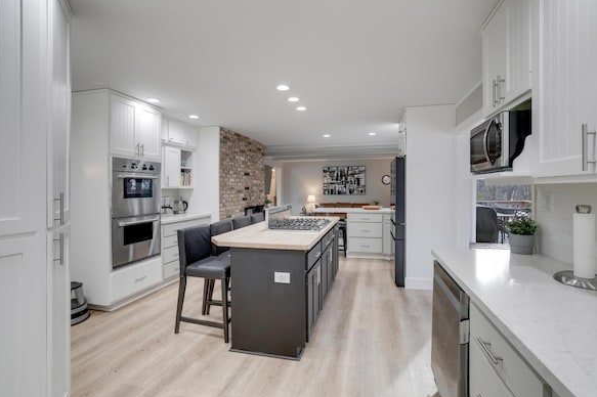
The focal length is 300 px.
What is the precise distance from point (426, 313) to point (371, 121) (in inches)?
117

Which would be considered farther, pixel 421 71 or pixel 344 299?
pixel 344 299

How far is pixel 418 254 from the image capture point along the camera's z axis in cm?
392

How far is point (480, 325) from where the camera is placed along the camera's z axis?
117cm

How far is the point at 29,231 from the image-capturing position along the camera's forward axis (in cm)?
130

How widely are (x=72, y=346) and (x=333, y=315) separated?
2328 mm

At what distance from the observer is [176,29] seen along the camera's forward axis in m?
2.04

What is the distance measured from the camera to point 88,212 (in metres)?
3.37

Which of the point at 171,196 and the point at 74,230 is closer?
the point at 74,230

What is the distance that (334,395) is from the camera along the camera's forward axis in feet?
6.29

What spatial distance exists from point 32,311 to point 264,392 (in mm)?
1352

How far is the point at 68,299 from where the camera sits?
1.79 m

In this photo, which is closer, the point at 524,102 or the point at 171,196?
the point at 524,102

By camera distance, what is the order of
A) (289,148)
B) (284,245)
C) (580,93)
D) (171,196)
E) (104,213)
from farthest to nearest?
(289,148) > (171,196) > (104,213) > (284,245) > (580,93)

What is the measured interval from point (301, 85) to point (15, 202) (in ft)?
8.25

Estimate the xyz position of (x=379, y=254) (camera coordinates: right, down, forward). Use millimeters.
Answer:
(1540, 1050, 5623)

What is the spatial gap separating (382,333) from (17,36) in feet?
10.1

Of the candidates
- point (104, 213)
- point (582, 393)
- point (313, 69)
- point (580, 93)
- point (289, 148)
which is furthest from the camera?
point (289, 148)

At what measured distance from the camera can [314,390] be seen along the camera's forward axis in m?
1.97

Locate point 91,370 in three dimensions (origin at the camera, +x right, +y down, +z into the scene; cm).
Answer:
(-149, 125, 224)

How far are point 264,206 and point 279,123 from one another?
8.53 ft

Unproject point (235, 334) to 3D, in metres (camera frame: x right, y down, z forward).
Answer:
(-0.51, 1.10, 2.47)

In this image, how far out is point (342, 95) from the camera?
11.3ft
